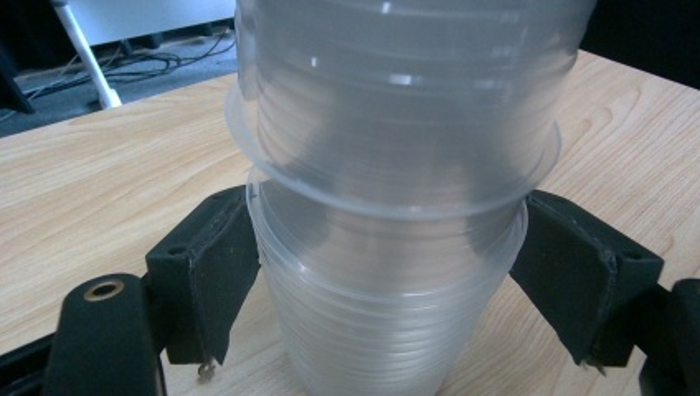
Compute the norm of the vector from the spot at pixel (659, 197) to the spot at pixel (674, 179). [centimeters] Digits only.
3
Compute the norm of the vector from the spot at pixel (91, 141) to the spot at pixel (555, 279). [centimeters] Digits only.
31
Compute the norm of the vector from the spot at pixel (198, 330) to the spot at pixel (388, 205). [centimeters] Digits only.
5
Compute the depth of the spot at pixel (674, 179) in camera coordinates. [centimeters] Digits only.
24
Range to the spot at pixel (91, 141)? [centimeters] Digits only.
27
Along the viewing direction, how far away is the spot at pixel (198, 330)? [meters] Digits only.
0.07
